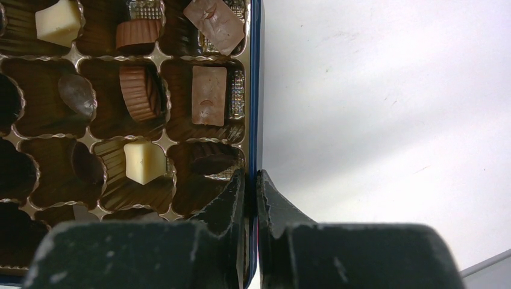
How much does the chocolate at (210, 76) measure along its longest side, in centimetres? Spell it out. four centimetres
How wide should I open the fingers to get around the chocolate at (210, 76), in centimetres? Spell it out. two centimetres
how far away is the chocolate at (210, 76) from the camera in this shot
(Unit: centimetres) Spell it out. sixteen centimetres
Depth of the white cube at (57, 19) from the viewer, in centimetres? Spell it out. fifteen centimetres
